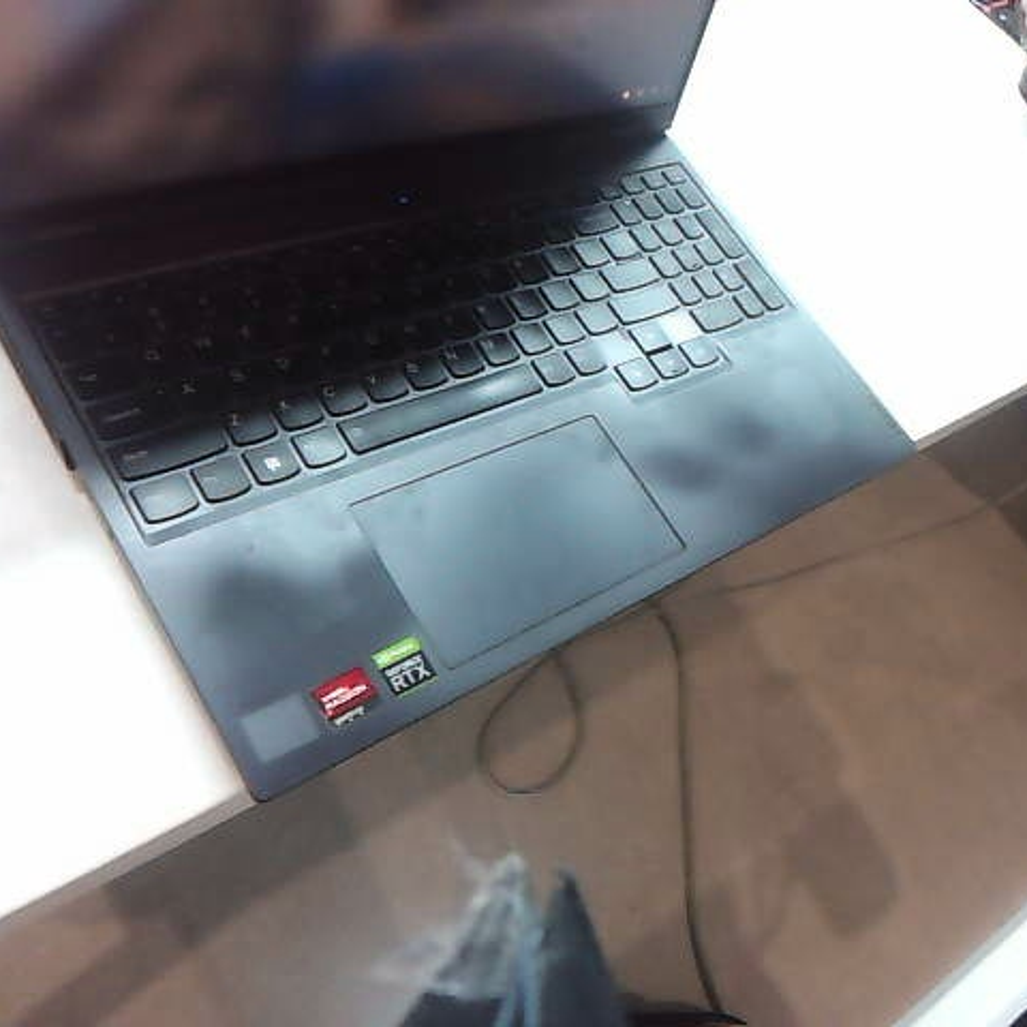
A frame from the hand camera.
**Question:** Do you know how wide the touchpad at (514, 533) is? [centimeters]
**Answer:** Approximately 7.5 centimeters.

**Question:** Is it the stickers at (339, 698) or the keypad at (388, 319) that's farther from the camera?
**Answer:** The keypad.

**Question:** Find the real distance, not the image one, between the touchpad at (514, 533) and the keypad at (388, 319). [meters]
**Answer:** Approximately 0.114 meters.

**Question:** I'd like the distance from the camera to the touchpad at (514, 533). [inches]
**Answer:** Approximately 15.4 inches.

